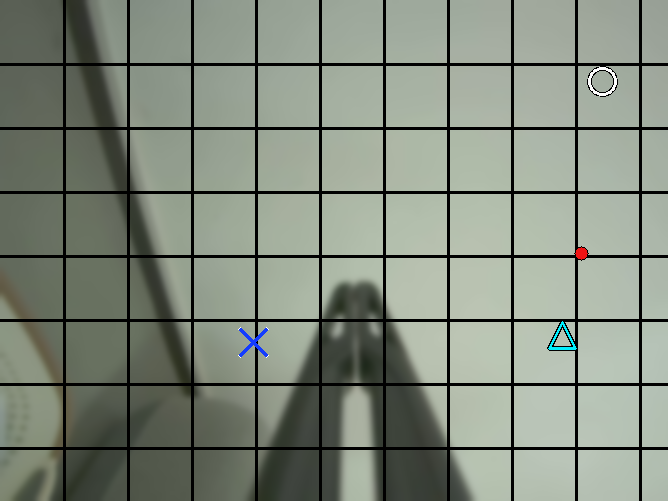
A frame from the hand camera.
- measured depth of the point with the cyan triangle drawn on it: 785 millimetres.
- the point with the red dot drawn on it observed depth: 688 millimetres.
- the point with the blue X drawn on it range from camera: 870 millimetres.
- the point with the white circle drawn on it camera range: 549 millimetres.
